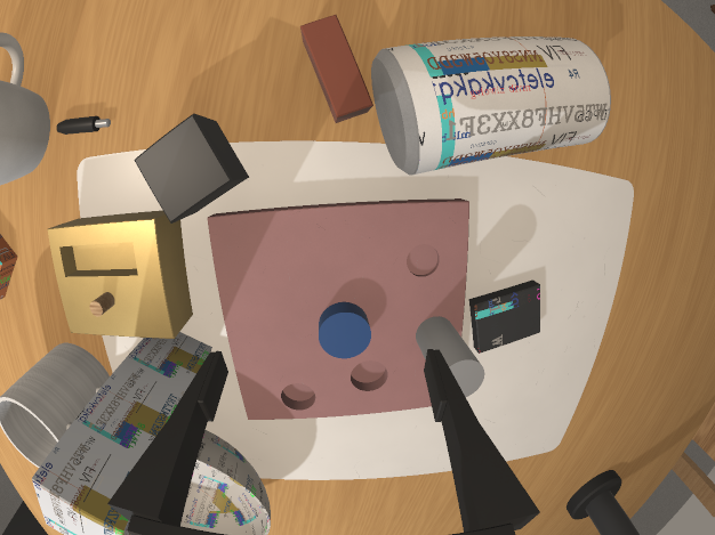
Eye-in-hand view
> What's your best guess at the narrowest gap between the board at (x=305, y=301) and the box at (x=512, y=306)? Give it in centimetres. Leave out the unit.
0.8
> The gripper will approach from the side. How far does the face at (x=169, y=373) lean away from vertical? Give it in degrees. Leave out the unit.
0
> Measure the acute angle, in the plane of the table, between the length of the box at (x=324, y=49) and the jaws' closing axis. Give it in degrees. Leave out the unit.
71
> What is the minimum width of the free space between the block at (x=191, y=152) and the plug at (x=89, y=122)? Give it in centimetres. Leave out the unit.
4.8
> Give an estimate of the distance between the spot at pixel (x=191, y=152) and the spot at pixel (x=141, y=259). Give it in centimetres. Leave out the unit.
6.7
